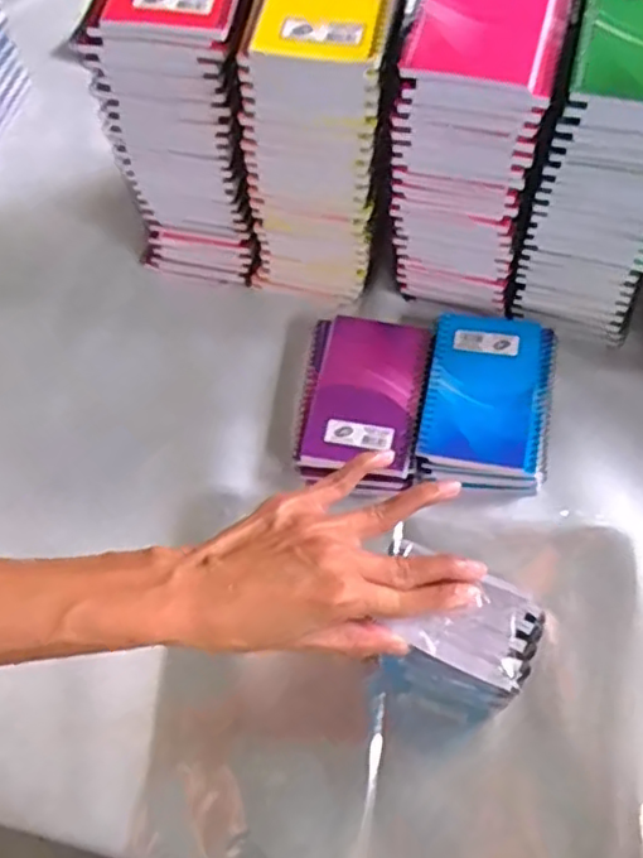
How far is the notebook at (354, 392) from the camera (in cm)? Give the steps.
Endpoints: (388, 323), (363, 489)
Real span ~ 13.3 cm
Span in pixels = sqrt((388 - 363)**2 + (489 - 323)**2) = 168 px
Focal length ~ 780 px
Distance = focal length * real span / span in pixels = 780 * 13.3 / 168 = 61.8 cm
